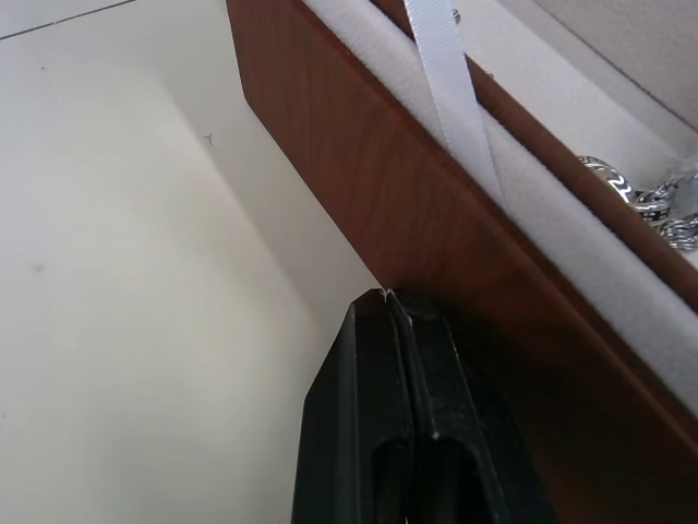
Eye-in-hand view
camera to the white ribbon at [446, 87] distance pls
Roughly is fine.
60 mm.

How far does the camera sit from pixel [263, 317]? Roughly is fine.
106 mm.

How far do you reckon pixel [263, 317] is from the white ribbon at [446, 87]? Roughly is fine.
69 mm.

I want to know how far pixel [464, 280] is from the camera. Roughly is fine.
72 mm.

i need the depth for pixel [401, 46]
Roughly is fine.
66 mm.

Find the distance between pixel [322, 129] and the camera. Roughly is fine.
92 mm.

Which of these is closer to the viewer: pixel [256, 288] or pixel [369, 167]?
Pixel [369, 167].

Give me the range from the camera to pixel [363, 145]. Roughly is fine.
80 mm.

